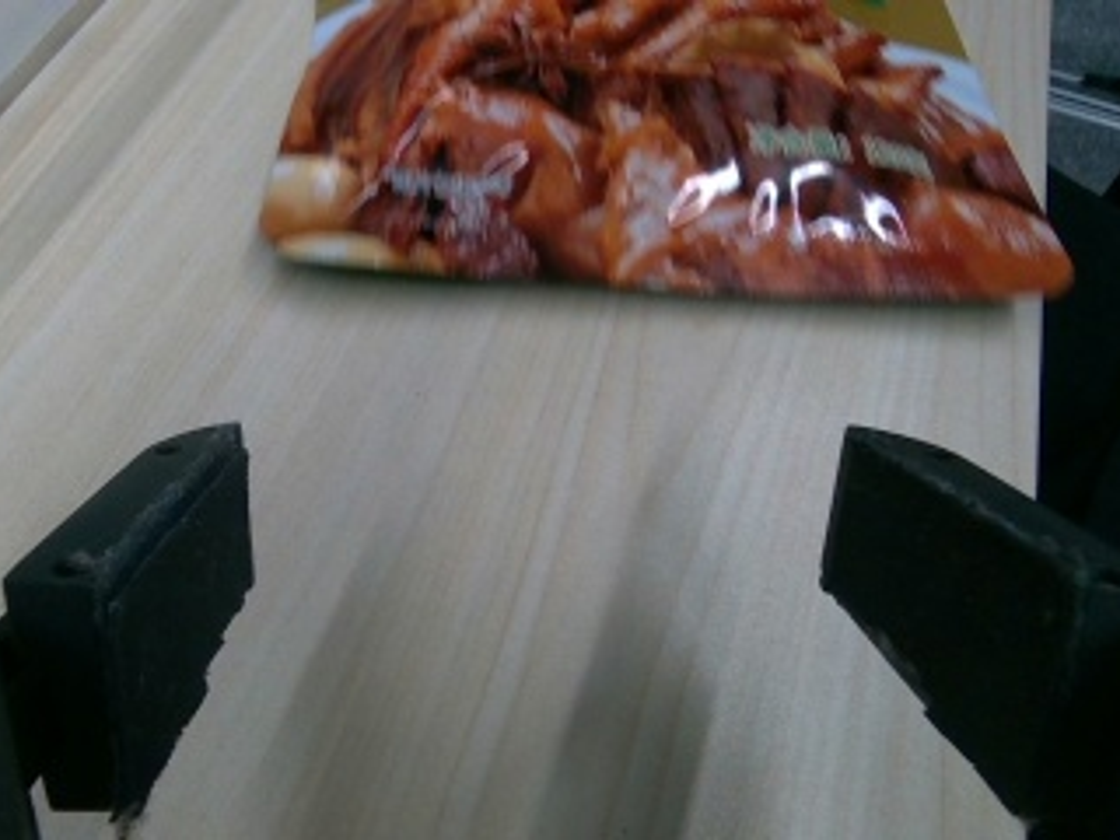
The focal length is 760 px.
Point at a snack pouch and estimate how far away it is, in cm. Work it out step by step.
Position in the image: (677, 159)
Edge pixels: (281, 150), (1009, 150)
Size in pixels = 1009 − 281 = 728 px
True size ≈ 16.0 cm
Depth = focal length × true size ÷ size in pixels = 760 × 16.0 ÷ 728 = 16.7 cm
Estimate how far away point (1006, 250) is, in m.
0.156
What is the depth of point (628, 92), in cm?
16.5
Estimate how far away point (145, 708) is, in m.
0.069
